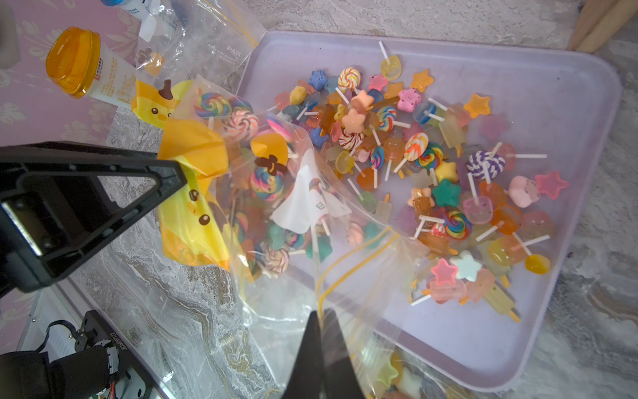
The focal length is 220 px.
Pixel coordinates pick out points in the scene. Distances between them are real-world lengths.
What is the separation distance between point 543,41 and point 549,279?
0.638ft

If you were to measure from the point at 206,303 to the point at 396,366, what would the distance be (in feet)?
0.823

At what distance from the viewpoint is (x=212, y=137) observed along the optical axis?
15.1 centimetres

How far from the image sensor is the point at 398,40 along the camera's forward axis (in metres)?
0.242

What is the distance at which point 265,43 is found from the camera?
1.060ft

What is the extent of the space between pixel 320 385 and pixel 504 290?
202 millimetres

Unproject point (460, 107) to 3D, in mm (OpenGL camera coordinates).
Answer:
(134, 77, -212)

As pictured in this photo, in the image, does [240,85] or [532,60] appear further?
[240,85]

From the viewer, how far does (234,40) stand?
30.1cm

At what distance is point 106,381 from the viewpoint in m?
0.338

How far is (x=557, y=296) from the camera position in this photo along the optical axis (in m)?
0.177

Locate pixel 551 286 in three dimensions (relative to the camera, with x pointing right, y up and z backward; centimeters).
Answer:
(17.6, -6.4, -16.9)

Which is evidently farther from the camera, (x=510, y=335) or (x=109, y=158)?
(x=510, y=335)

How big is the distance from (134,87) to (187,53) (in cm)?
17.5

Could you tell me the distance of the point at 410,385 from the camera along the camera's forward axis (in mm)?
197

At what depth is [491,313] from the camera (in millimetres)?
189

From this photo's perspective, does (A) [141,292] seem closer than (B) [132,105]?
No

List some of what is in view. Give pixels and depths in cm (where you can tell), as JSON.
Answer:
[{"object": "ziploc bag", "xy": [303, 207]}, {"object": "tabletop", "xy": [173, 311], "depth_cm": 33.2}, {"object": "lavender tray", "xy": [559, 62], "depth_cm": 18.9}]
